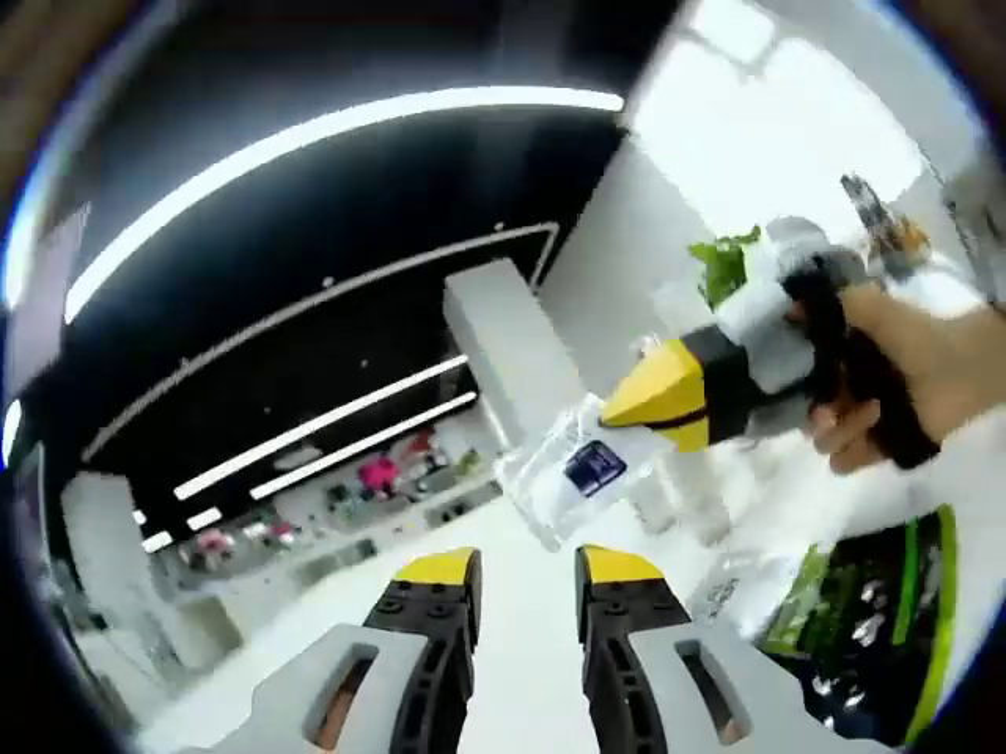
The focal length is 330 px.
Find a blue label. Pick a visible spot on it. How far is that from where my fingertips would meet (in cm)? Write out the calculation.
Where the fingertips would meet: at (512, 522), depth ≈ 12.4 cm
Blue label: at (576, 468), depth ≈ 13.2 cm
Ahead = object depth - fingertip depth = 13.2 - 12.4 = 0.8 cm
Right of the fingertips ≈ 2.6 cm
Down from the fingertips ≈ -2.0 cm
Total distance = √(ahead² + right² + down²) = √(0.8² + 2.6² + (-2.0)²) = 3.4 cm
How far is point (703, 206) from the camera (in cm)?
179.6
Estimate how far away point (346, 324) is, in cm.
286.4
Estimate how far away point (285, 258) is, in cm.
181.9
